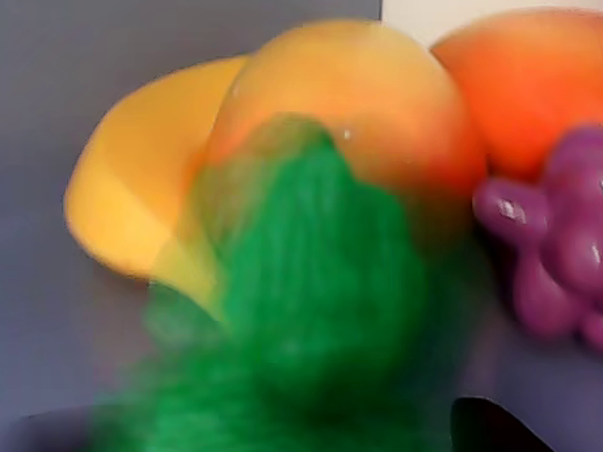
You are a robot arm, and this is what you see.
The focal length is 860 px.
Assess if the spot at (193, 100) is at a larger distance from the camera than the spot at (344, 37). Yes.
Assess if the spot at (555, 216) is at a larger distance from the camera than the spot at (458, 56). No.
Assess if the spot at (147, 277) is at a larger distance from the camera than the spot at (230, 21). No.
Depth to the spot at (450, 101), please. I'd say 188 mm.
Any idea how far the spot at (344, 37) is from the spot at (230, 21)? I get 99 mm.
